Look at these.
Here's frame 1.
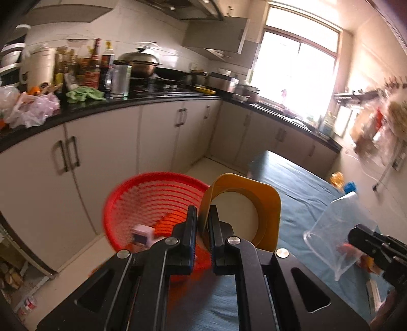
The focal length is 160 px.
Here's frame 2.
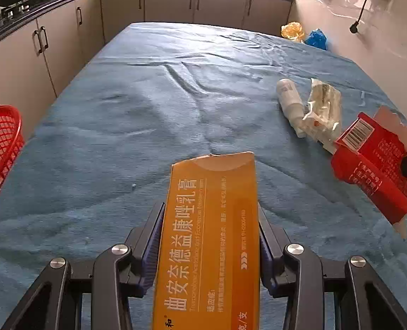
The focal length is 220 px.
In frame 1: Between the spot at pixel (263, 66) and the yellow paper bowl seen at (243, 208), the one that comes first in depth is the yellow paper bowl seen at (243, 208).
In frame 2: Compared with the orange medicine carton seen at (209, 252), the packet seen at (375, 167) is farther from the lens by 0.02 meters.
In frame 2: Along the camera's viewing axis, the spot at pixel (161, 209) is 0.11 meters out.
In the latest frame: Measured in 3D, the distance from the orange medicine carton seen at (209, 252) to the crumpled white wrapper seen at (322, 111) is 0.24 meters.
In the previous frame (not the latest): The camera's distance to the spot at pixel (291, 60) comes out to 1.51 meters.
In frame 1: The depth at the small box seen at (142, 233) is 0.28 meters.
